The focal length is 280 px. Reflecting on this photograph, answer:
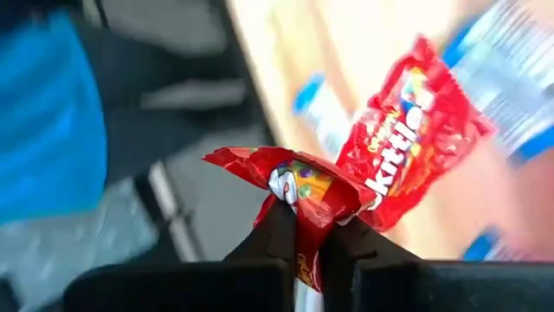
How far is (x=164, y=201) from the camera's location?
67.77 inches

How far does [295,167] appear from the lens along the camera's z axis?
0.093 m

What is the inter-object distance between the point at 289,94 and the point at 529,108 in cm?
19.0

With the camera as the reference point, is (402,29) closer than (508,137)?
No

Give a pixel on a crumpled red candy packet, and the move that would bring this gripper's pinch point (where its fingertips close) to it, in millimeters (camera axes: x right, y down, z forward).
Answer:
(298, 187), offset (-6, -9, -22)

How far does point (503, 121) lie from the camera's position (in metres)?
0.193

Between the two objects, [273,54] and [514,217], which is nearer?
[514,217]

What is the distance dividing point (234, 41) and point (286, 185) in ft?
0.860

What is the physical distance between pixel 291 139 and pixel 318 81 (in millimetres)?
68

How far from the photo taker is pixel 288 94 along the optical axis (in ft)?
0.946

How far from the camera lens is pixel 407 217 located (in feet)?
0.840

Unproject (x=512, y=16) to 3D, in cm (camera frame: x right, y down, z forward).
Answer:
(15.3, -9.2, 18.5)

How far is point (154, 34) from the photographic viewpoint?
1.578 m

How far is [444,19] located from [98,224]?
6.294 ft

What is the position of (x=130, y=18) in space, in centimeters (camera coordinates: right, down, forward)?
(-90.6, -81.4, 165.7)

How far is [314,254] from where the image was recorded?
81 millimetres

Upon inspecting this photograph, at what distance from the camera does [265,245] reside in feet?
0.214
